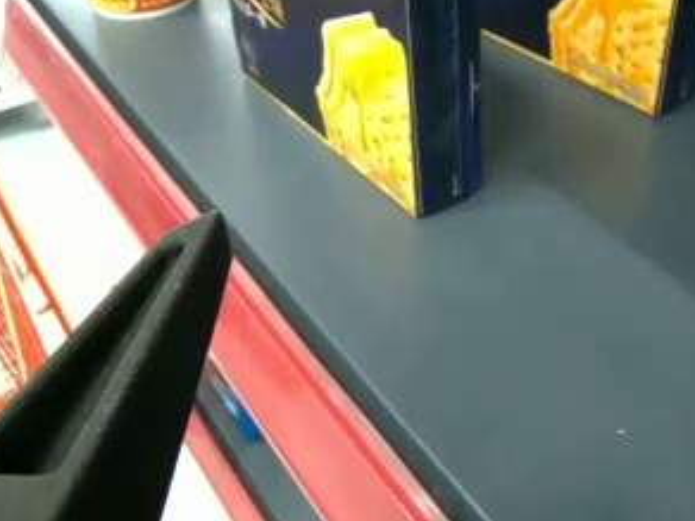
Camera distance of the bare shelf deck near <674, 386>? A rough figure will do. 23 centimeters
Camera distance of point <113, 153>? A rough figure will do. 41 centimeters
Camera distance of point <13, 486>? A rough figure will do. 8 centimeters
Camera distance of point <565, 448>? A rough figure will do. 22 centimeters
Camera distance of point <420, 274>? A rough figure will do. 28 centimeters
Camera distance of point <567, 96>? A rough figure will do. 35 centimeters
